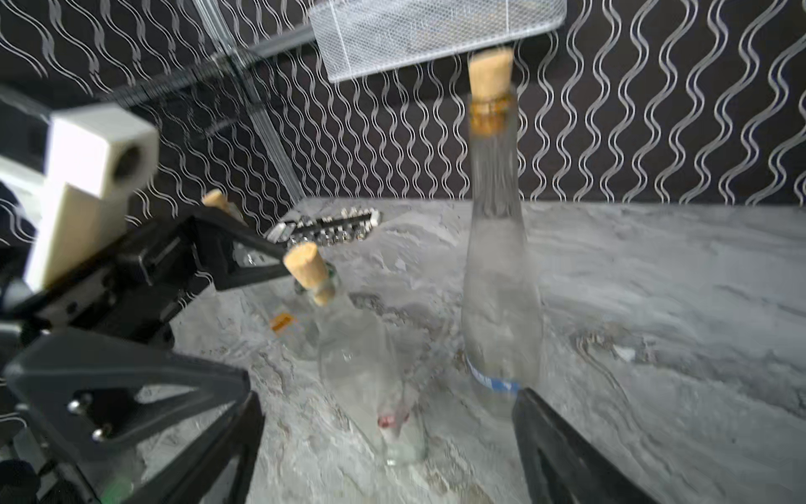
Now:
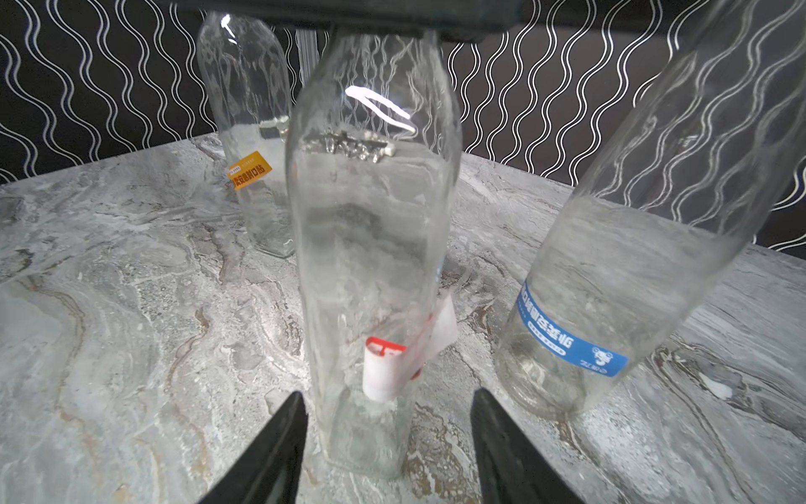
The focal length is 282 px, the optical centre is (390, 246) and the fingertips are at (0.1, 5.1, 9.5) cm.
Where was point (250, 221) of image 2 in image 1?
[288, 340]
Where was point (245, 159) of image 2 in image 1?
[277, 318]
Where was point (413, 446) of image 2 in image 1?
[431, 465]
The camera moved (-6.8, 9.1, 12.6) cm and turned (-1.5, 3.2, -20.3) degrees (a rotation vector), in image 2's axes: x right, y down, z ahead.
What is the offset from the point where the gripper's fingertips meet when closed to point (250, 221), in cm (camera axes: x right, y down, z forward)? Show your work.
In image 1: (288, 340)
Lens distortion: small, but non-square pixels can throw off triangulation
Depth ≈ 30.1 cm
Right of the camera ≈ -15.0 cm
Down from the camera ≈ -2.5 cm
Offset = (right, down, depth) - fingertips = (-15.0, -2.5, 30.1) - (0.1, 5.1, 9.5) = (-15.1, -7.6, 20.6) cm
Is that point where the fingertips would close? no
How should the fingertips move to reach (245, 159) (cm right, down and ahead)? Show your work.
In image 1: (277, 318)
Lens distortion: small, but non-square pixels can throw off triangulation
Depth ≈ 25.3 cm
Right of the camera ≈ -13.0 cm
Down from the camera ≈ -7.3 cm
Offset = (right, down, depth) - fingertips = (-13.0, -7.3, 25.3) - (0.1, 5.1, 9.5) = (-13.1, -12.4, 15.8) cm
Is that point where the fingertips would close? no
